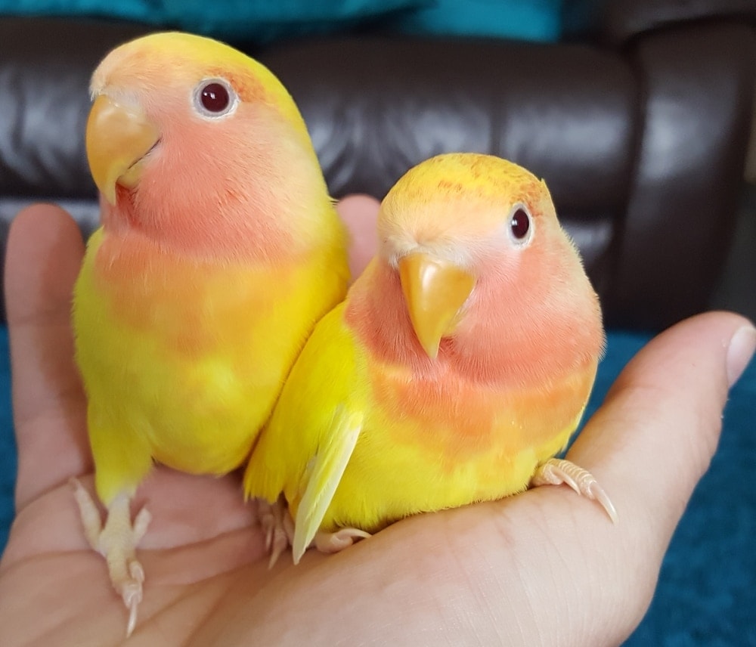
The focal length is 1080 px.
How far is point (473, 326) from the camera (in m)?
0.176
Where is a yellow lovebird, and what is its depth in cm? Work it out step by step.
Position in the image: (195, 268)
Edges: (131, 626), (222, 46)
Apparent span = √((222 - 131)² + (626 - 46)²) = 587 px
Physical span ≈ 10.5 cm
Distance = focal length · physical span / apparent span = 1080 · 10.5 / 587 = 19.3 cm
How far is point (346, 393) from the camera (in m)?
0.185
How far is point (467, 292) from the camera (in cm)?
17.1
